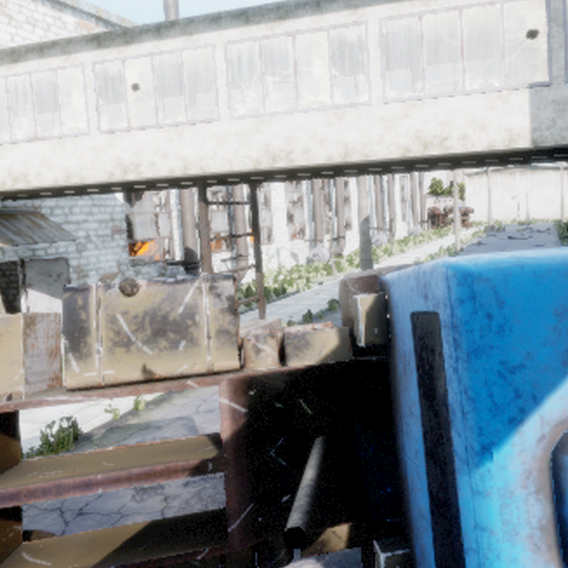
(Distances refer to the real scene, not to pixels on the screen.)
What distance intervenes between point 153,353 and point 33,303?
15583 millimetres

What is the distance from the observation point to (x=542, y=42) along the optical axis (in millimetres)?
11370

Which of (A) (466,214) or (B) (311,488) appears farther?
(A) (466,214)

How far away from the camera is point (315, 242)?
36.4 metres

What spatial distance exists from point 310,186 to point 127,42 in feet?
85.9

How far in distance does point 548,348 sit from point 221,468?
9.76 feet

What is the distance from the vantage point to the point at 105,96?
55.8 ft

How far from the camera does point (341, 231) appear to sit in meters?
39.9

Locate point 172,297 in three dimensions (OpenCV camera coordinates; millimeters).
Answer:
(-907, 99, 5113)

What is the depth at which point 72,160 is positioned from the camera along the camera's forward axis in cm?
1322

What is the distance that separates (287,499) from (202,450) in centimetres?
85

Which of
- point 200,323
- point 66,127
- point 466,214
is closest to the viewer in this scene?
point 200,323

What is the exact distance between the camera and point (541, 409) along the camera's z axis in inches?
114

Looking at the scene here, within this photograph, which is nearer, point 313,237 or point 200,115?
point 200,115

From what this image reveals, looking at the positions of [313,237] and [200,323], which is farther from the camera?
[313,237]

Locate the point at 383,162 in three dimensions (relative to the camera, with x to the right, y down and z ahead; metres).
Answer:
(1.97, -2.40, 10.58)

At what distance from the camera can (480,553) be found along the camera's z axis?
119 inches

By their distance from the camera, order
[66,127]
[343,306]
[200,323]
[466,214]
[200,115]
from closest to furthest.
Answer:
[200,323]
[343,306]
[66,127]
[200,115]
[466,214]

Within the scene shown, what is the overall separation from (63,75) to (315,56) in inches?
294

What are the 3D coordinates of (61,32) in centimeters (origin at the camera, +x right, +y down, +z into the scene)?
(-729, -860, 2010)

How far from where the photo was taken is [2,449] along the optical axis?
5.40 m

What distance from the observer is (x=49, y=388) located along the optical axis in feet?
18.6

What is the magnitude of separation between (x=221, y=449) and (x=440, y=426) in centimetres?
196
